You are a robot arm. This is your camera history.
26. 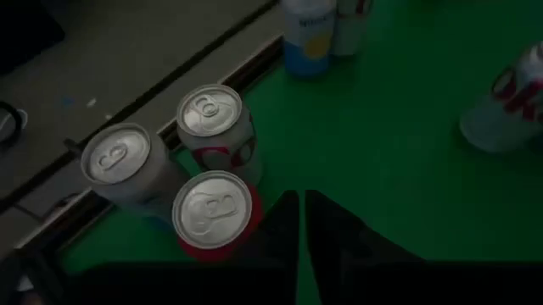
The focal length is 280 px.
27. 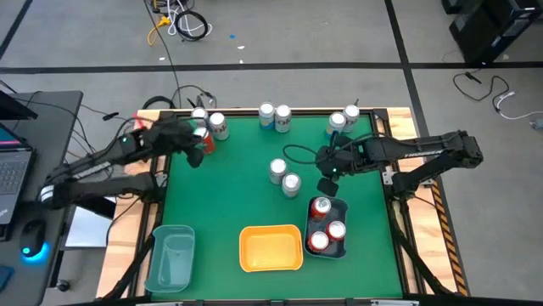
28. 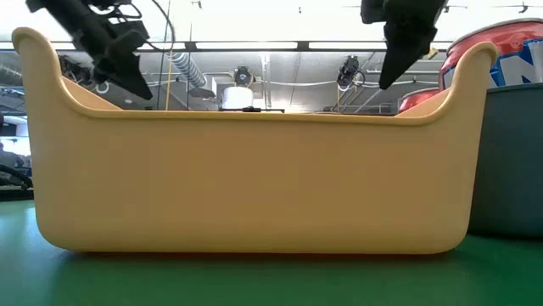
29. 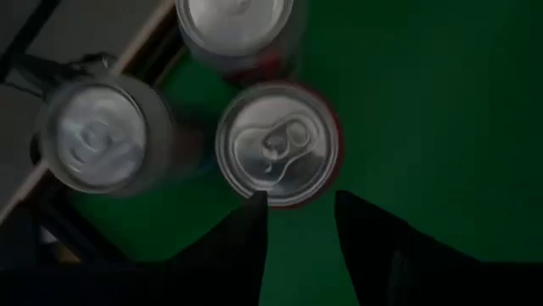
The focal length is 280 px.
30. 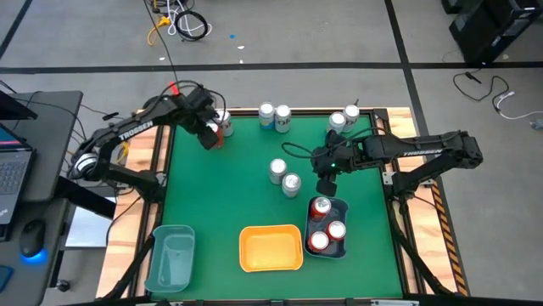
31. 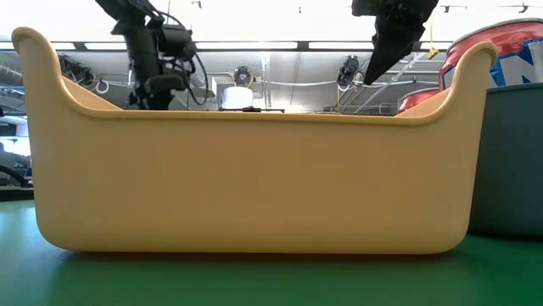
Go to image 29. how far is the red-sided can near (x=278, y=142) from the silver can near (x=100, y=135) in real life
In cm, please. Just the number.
8.5
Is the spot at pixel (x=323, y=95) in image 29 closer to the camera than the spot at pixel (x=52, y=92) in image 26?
Yes
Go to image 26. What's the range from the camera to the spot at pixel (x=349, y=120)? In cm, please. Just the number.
35.6
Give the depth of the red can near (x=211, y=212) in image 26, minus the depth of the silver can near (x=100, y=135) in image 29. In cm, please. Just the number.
5.4
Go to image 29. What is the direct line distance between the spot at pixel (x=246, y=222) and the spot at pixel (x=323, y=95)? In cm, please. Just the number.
18.1
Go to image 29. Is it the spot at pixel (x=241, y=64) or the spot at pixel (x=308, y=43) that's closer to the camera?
spot at pixel (x=241, y=64)
